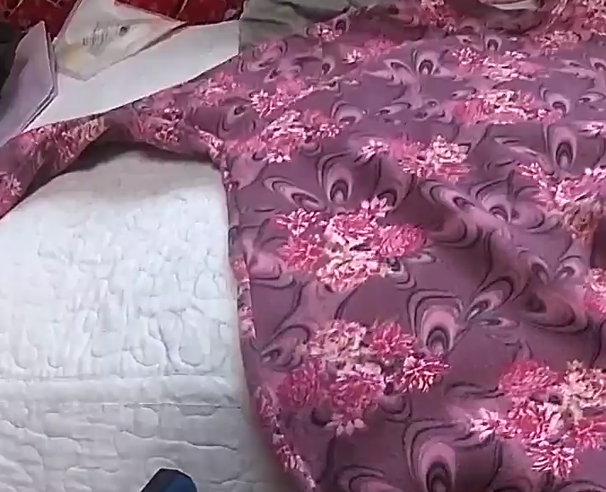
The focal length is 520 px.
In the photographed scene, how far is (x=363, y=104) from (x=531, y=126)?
130 mm

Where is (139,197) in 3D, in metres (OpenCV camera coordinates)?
(-0.123, -0.038, 0.378)

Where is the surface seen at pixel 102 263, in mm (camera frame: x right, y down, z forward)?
(-134, 8, 333)

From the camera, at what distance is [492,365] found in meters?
0.231

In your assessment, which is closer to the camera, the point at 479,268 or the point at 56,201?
the point at 479,268

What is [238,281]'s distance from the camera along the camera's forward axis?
0.292 meters

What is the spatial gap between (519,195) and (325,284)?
0.131m

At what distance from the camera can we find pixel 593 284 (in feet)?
0.802

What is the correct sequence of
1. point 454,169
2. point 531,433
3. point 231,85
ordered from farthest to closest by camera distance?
point 231,85
point 454,169
point 531,433

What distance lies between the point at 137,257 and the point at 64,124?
7.13 inches

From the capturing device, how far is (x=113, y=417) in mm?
261

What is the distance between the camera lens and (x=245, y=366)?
0.853 ft

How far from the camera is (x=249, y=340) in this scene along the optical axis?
265mm

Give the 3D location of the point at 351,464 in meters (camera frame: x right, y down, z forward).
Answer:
(0.019, 0.099, 0.224)

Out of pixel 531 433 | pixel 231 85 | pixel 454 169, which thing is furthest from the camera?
pixel 231 85

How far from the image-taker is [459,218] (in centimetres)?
28.3

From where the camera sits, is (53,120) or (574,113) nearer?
(574,113)

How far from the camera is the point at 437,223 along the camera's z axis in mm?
290

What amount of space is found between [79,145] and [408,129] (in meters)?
0.266

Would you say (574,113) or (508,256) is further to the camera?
(574,113)

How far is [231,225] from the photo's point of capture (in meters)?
0.327

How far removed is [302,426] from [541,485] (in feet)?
0.373

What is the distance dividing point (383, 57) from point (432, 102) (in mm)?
78
